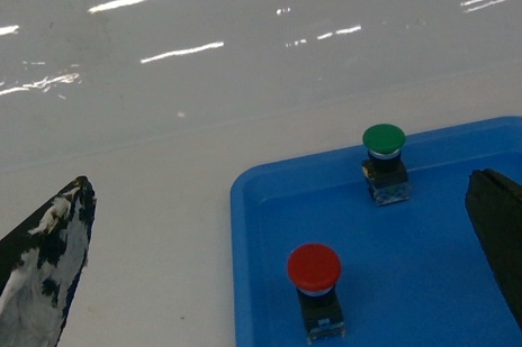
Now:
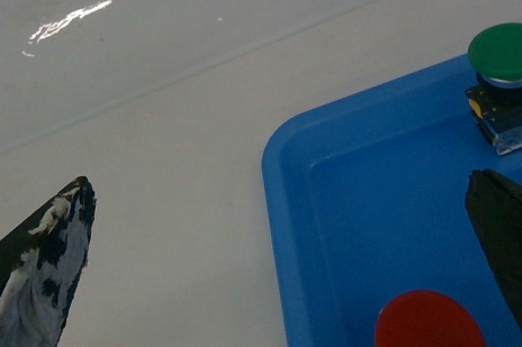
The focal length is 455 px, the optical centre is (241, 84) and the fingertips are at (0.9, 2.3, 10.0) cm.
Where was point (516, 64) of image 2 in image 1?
[386, 144]
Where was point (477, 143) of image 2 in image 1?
[365, 198]
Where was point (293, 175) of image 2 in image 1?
[250, 204]
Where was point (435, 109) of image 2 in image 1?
[344, 175]
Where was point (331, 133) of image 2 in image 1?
[278, 180]
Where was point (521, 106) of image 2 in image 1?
[389, 172]
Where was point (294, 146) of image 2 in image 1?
[253, 185]
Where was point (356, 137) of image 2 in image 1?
[293, 186]
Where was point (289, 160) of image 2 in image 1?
[249, 193]
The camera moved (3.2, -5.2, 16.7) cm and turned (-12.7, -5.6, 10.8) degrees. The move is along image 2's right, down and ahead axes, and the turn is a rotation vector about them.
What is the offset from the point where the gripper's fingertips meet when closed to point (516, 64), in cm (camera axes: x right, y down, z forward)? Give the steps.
Same point in image 1: (386, 144)
Lens distortion: small
With the camera's turn undone = (386, 144) rotated by (12.7, 5.6, -10.8) degrees = (436, 10)
Disparity in x = 436 - 516 = -80 px
Pixels from centre = 436 - 241 = 195 px
Depth = (focal length * move right - pixels from centre * move ahead) / disparity = (455 * 3.2 - 195 * 16.7) / (-80) = (1456 - 3256.5) / (-80) = -1800.5 / (-80) = 22.5 cm
Right of the camera: about 13.8 cm
Down from the camera: about -1.0 cm
From the fingertips = (right, down, depth) - fingertips = (13.8, -1.0, 22.5) - (0.9, 2.3, 10.0) = (12.9, -3.3, 12.5) cm
Is that point where the fingertips would close? no
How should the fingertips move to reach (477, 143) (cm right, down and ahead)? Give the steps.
Same point in image 1: (365, 198)
Lens distortion: small
With the camera's turn undone = (365, 198) rotated by (12.7, 5.6, -10.8) degrees = (420, 68)
Disparity in y = 68 - 143 = -75 px
Pixels from centre = 68 - 84 = -16 px
Depth = (focal length * move down - pixels from centre * move ahead) / disparity = (455 * (-5.2) - (-16) * 16.7) / (-75) = (-2366 - (-267.2)) / (-75) = -2098.8 / (-75) = 28.0 cm
Right of the camera: about 14.7 cm
Down from the camera: about 3.7 cm
From the fingertips = (right, down, depth) - fingertips = (14.7, 3.7, 28.0) - (0.9, 2.3, 10.0) = (13.8, 1.4, 18.0) cm
Is that point where the fingertips would close? no
